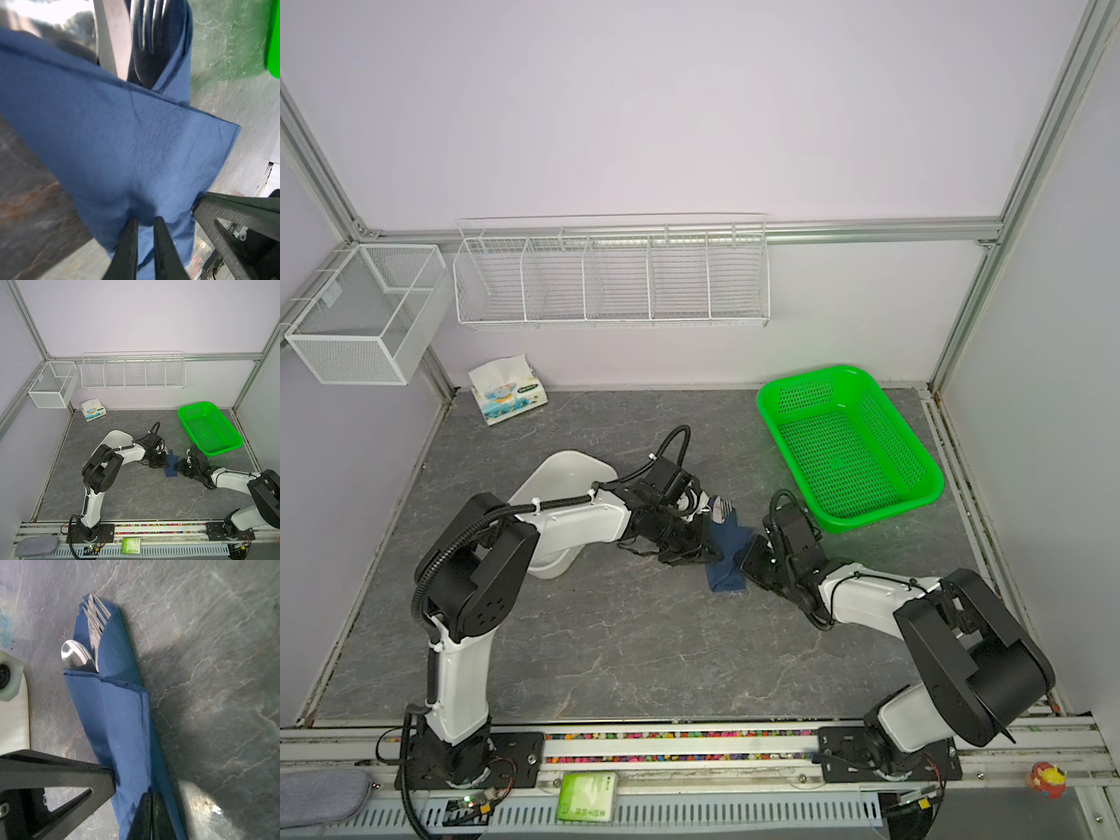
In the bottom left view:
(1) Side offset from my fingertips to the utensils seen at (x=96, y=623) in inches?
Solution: 1.7 in to the left.
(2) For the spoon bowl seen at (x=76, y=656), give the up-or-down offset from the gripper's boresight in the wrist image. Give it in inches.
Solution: The spoon bowl seen at (x=76, y=656) is 2.2 in up.
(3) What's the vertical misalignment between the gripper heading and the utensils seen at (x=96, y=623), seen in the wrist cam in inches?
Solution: Go 3.1 in up.
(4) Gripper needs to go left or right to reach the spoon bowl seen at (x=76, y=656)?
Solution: Going by the photo, left.
